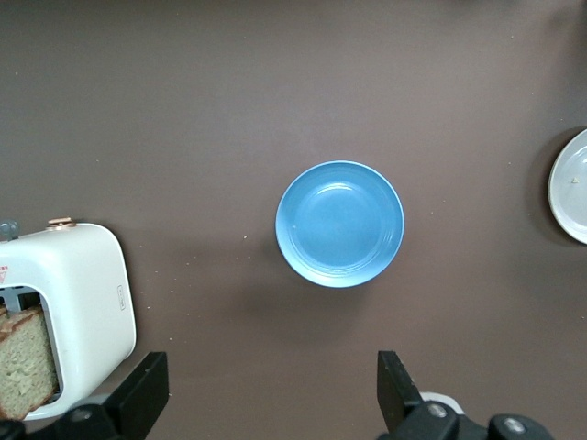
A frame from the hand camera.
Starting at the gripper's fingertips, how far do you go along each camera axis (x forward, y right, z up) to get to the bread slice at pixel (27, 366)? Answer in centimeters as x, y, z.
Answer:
23.3, -29.2, -9.9
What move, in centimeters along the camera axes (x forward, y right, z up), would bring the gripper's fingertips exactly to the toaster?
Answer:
26.2, -26.8, 0.8
